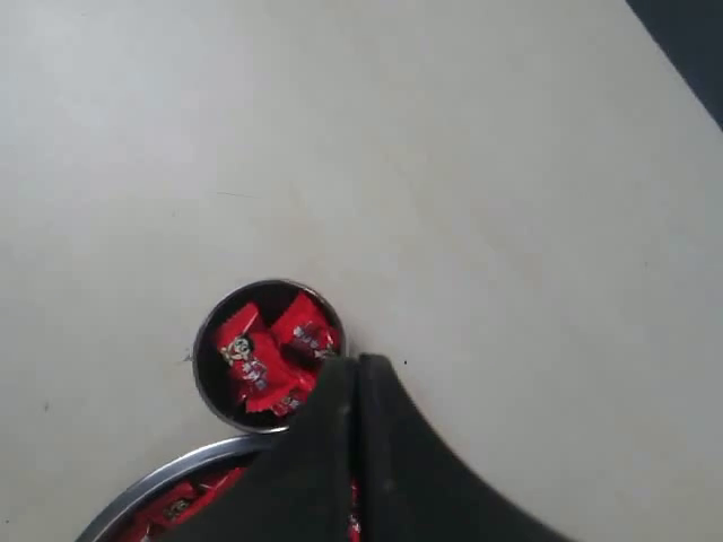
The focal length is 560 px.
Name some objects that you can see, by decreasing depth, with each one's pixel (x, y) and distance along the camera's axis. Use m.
- red wrapped candy: [170, 509]; 0.273 m
- small metal bowl: [240, 451]; 0.272 m
- small metal bowl: [272, 297]; 0.257 m
- red wrapped candy: [303, 328]; 0.251 m
- red wrapped candy: [297, 398]; 0.248 m
- red wrapped candy: [262, 377]; 0.242 m

